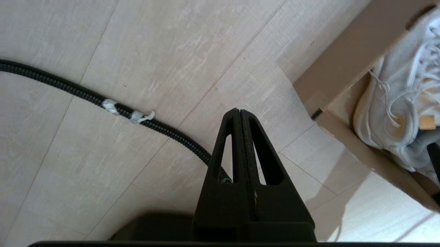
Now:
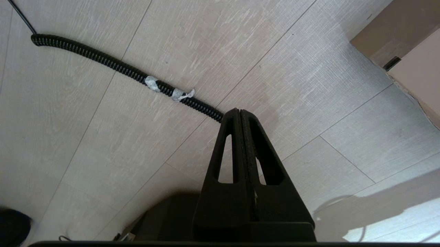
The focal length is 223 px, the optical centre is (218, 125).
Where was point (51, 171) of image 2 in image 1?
[9, 198]
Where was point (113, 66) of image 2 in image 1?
[70, 90]
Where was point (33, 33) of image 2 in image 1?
out of view
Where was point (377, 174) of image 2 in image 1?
[336, 187]
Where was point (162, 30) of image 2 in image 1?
[118, 55]
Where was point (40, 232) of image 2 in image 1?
out of view
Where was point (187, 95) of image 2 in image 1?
[146, 117]
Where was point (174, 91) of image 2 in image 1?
[133, 114]
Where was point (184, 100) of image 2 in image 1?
[144, 122]
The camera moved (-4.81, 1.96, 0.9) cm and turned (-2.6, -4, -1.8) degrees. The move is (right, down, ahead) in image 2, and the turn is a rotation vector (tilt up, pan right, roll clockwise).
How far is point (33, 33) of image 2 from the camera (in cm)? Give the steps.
Same point in image 1: out of view, so can't triangulate
Depth by eye ≈ 44.1 cm
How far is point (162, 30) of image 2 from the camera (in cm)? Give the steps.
Same point in image 1: (118, 55)
Lens distortion: small
Without the rotation = (118, 55) rotated by (2.6, 4, 1.8) degrees = (137, 43)
Parallax in x = 137 − 162 = -25 px
Pixels from centre = 137 − 218 = -81 px
Depth = (focal length × move right − pixels from centre × move ahead) / parallax = (223 × (-4.81) − (-81) × 0.9) / (-25) = (-1072.63 − (-72.9)) / (-25) = -999.73 / (-25) = 40.0 cm
